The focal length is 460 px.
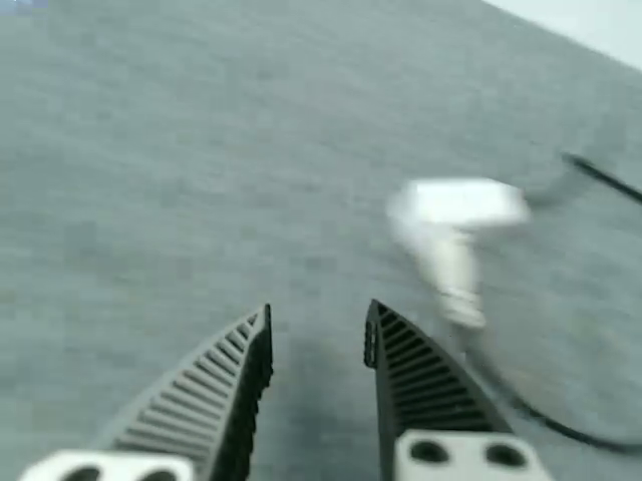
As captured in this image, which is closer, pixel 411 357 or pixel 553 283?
pixel 411 357

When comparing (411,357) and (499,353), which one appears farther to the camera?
(499,353)

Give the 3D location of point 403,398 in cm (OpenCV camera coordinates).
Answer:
(2.0, 3.4, 9.7)

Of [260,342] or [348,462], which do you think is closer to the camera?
[260,342]

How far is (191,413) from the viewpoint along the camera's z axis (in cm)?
8.6

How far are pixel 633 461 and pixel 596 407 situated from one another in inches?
0.91

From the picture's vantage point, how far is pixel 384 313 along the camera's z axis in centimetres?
12.4

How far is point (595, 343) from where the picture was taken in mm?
188

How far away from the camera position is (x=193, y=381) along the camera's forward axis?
94 mm

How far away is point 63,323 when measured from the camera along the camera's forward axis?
0.155m

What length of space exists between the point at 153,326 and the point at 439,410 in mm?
106

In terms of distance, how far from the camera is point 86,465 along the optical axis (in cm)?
7.1

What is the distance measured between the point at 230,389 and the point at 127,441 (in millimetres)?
20

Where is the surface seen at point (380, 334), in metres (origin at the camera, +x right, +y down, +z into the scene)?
(0.018, 0.025, 0.116)

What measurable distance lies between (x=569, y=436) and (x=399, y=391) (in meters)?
0.112

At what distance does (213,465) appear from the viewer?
0.246 ft

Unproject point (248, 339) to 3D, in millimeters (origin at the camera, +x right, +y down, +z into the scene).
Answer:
(-15, 24, 107)

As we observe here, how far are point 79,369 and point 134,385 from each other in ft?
0.061

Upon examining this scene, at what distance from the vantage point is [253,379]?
0.105 metres

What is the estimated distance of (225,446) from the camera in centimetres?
8.2

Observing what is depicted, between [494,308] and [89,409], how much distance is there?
5.90 inches
